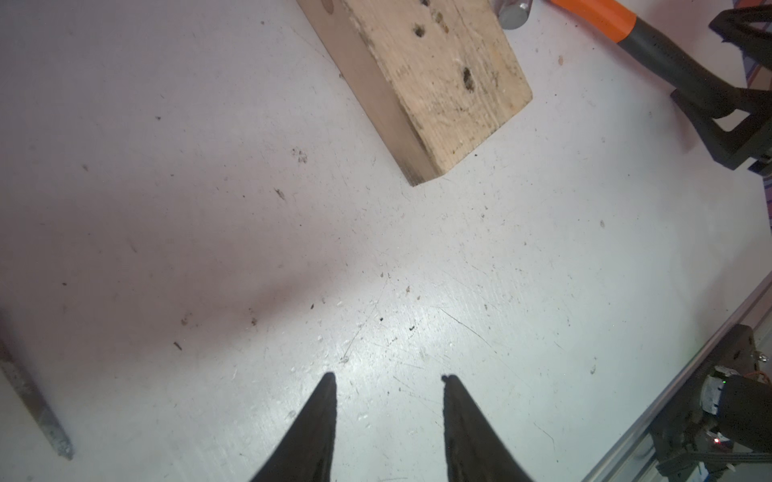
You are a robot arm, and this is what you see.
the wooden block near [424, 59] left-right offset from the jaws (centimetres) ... right by 1.9
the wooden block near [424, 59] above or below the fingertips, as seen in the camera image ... above
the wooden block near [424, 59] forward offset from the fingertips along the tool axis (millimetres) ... 97
